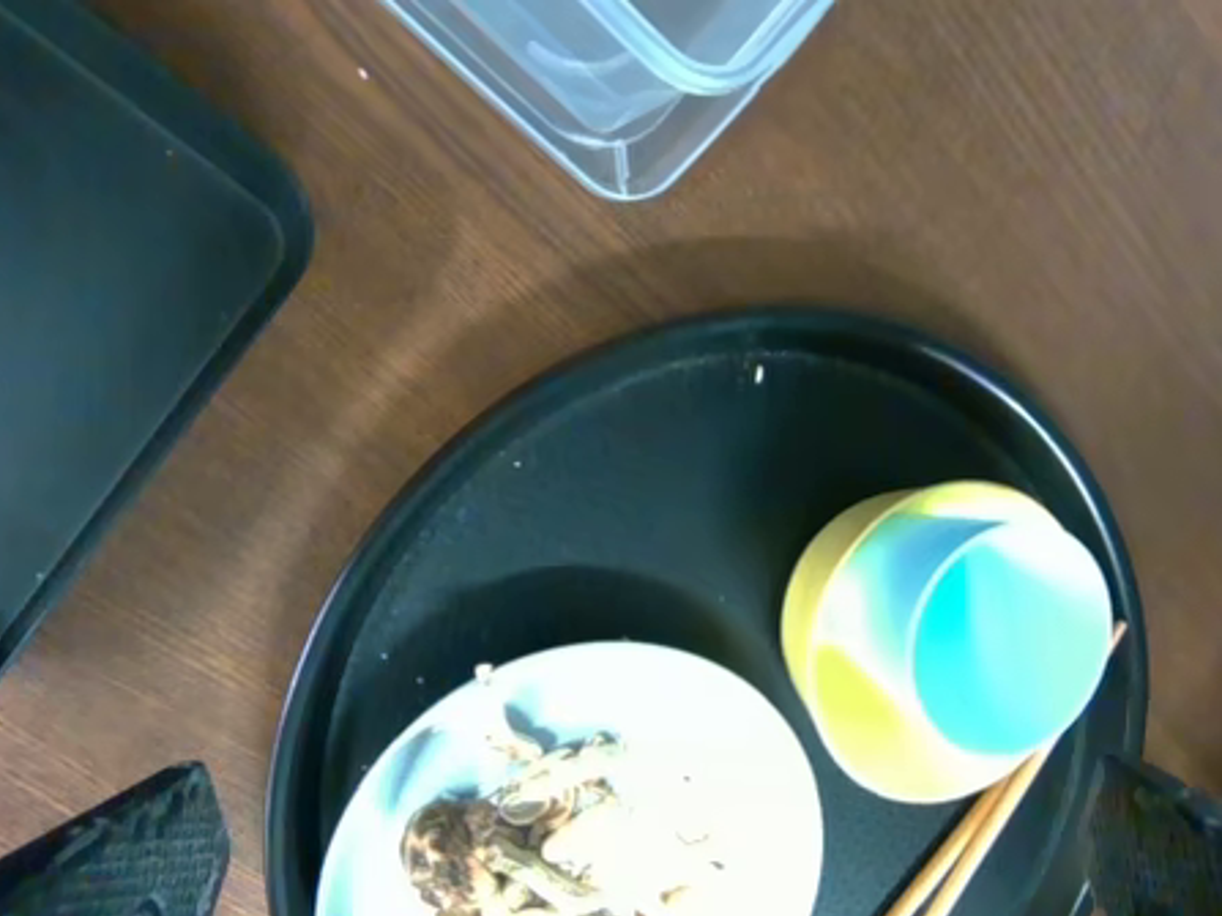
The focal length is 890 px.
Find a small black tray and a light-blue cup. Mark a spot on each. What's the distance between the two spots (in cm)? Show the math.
Small black tray: at (613, 515), depth ≈ 32.3 cm
Light-blue cup: at (982, 619), depth ≈ 32.8 cm
Offset across the image ≈ 14.2 cm
Depth offset = 32.8 - 32.3 = 0.5 cm
Distance = √(offset across the image² + depth offset²) = √(14.2² + 0.5²) = 14.2 cm
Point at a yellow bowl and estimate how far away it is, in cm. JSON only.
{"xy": [887, 747], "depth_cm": 30.5}
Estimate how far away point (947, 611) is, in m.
0.340
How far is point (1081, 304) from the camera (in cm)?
38.2
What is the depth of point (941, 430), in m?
0.361
